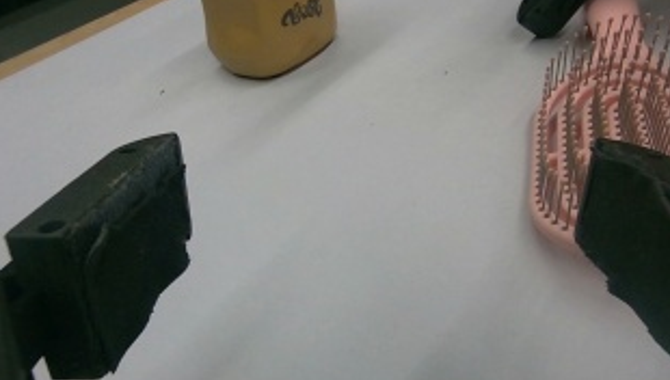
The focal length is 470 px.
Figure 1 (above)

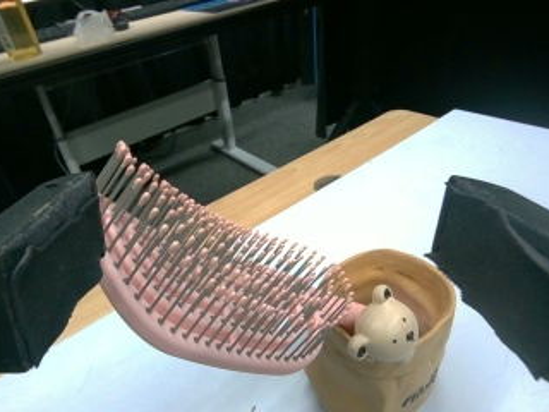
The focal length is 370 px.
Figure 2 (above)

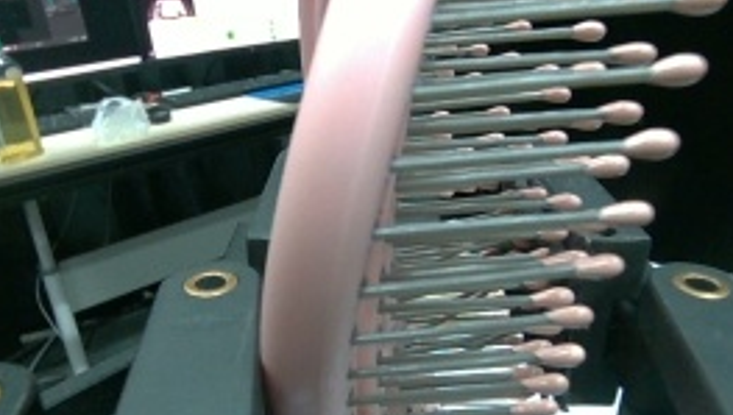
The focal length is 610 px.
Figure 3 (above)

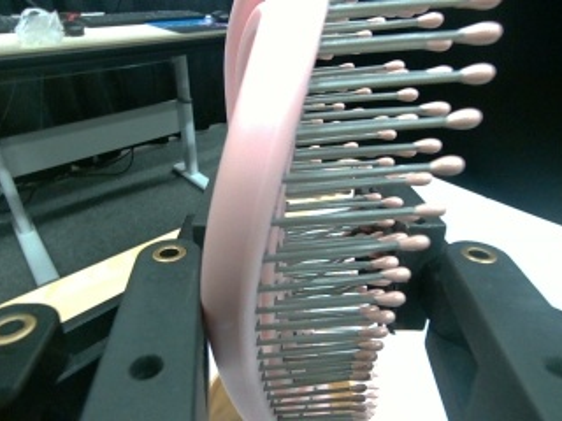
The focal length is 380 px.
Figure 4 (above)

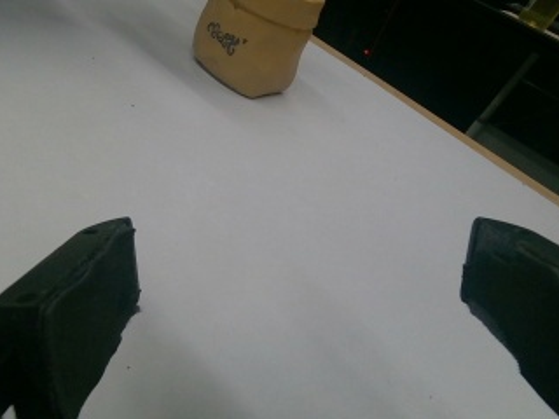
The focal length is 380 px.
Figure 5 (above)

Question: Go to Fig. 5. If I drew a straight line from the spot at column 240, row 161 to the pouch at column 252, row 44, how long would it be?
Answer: Looks like 9.5 centimeters.

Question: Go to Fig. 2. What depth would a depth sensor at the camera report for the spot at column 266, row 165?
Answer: 172.8 centimeters, roughly.

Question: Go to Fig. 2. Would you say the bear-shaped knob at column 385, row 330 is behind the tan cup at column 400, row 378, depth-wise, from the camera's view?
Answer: no

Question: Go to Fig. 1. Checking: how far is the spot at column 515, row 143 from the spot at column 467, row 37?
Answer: Around 11.0 centimeters, point to point.

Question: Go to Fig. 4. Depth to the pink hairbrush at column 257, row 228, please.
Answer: The camera is 6.2 centimeters from the pink hairbrush at column 257, row 228.

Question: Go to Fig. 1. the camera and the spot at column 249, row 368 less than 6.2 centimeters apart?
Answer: no

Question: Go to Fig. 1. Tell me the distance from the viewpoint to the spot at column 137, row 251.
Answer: The camera is 8.3 centimeters from the spot at column 137, row 251.

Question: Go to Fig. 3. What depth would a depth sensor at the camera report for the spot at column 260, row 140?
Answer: 123.7 centimeters.

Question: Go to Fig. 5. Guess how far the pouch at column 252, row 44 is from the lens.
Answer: Looks like 26.4 centimeters.

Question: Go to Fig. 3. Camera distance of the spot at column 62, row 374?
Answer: 178.1 centimeters from the camera.

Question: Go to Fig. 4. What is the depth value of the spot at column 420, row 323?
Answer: Somewhere near 9.1 centimeters.

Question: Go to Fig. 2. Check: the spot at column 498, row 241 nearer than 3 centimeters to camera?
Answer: no

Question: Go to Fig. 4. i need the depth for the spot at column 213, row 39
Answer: Maybe 109.7 centimeters.

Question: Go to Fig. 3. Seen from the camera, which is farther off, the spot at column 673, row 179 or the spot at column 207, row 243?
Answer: Probably the spot at column 207, row 243.

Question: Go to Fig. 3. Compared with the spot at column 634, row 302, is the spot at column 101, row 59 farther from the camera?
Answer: yes

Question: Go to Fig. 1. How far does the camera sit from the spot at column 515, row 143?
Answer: I'd estimate 20.9 centimeters.

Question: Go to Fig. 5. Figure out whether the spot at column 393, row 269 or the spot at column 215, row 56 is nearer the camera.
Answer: the spot at column 393, row 269

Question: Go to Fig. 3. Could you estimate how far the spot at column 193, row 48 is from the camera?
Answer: Looks like 168.2 centimeters.

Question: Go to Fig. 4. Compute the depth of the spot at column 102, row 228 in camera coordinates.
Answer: The camera is 155.4 centimeters from the spot at column 102, row 228.

